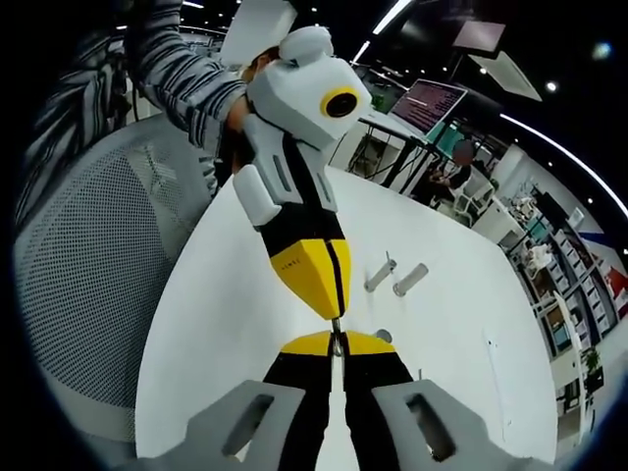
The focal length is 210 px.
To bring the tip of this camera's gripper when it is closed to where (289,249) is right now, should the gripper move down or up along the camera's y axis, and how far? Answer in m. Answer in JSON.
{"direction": "up", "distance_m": 0.057}

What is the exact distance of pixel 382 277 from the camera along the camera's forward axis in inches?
10.80

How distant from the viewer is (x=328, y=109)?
4.59 inches

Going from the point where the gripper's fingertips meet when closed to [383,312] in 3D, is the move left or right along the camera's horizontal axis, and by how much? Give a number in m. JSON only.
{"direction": "right", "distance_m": 0.076}

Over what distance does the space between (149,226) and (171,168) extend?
3.25 inches

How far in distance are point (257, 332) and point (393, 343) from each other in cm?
17.7

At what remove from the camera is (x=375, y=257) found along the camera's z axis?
35.5 centimetres

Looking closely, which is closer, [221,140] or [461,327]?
[221,140]

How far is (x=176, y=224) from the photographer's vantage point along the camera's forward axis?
0.235 meters

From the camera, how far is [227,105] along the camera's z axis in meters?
0.116

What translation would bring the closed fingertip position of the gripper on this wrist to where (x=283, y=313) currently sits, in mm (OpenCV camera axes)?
(-55, 23, 100)

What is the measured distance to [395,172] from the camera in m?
0.818

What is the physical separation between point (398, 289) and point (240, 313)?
23.3 centimetres

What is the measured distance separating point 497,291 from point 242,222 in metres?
0.702

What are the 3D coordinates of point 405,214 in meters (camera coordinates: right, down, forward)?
(0.210, -0.069, 0.526)

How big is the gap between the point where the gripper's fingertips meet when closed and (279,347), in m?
0.103

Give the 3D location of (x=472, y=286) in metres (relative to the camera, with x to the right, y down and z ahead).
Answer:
(0.371, 0.117, 0.428)

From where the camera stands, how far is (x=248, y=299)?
0.220 meters

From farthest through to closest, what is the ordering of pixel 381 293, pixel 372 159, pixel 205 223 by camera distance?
pixel 372 159
pixel 381 293
pixel 205 223

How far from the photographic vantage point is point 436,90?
0.517 metres

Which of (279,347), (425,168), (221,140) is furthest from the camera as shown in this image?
(425,168)

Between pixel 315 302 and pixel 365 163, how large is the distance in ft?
8.138

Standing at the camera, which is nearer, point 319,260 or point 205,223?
point 319,260

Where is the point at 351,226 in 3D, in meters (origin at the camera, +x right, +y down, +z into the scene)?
(0.047, -0.026, 0.392)

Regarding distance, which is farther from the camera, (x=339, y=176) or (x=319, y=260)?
(x=339, y=176)

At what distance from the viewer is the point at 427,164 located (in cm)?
184.7

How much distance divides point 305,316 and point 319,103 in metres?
0.216
